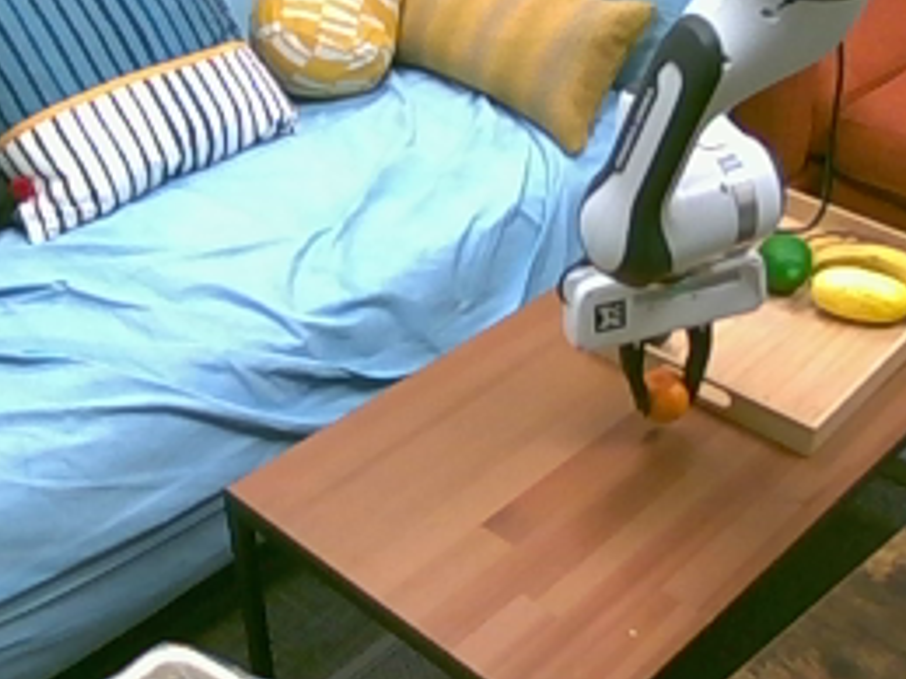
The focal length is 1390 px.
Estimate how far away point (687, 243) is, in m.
1.117
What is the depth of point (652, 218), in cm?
108.9
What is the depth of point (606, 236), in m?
1.124
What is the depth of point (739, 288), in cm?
132.6
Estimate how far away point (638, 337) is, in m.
1.320
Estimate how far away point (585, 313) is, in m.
1.286
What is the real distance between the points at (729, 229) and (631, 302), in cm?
18.4
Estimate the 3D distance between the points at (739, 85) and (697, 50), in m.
0.040
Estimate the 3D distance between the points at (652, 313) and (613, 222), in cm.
21.4
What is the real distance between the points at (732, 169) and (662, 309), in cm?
20.9
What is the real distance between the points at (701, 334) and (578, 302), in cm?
14.4
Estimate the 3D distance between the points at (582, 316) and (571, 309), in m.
0.012
